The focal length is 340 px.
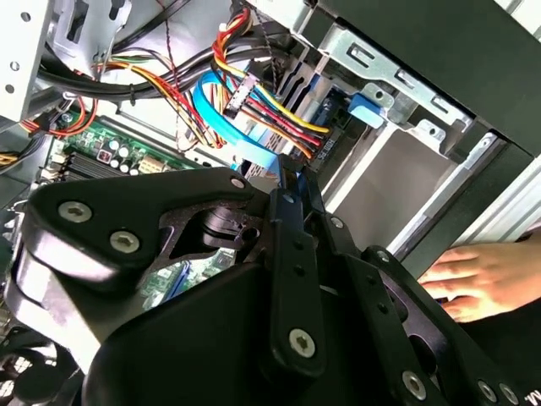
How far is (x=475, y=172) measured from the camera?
0.547ft

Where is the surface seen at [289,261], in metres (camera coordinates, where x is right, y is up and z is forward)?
(0.005, -0.015, 0.086)

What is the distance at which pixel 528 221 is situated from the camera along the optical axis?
0.406 m

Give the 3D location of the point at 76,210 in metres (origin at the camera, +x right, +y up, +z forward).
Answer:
(-0.041, -0.002, 0.071)

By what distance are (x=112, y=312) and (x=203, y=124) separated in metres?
0.185

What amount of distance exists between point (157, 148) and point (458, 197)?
0.246 metres

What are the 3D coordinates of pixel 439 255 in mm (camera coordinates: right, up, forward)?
(95, -30, 186)

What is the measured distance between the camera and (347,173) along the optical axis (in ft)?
0.599

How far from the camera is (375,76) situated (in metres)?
0.142

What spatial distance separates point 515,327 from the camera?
1.612 feet

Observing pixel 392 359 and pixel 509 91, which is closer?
pixel 392 359

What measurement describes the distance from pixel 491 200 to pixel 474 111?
52 mm

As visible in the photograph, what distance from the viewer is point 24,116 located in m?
0.145

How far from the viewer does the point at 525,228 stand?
41.2 cm

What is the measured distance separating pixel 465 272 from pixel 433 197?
0.270 metres

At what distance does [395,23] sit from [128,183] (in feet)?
0.377

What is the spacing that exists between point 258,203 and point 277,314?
0.056 m

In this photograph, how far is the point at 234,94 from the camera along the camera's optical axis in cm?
14.2

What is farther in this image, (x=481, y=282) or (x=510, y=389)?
(x=481, y=282)

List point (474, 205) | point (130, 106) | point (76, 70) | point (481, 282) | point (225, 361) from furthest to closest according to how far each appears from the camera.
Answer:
point (481, 282) → point (130, 106) → point (76, 70) → point (474, 205) → point (225, 361)

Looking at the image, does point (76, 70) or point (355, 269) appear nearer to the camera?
point (355, 269)

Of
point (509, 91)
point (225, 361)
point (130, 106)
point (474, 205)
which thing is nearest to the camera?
point (225, 361)

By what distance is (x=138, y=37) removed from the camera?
26.9 cm
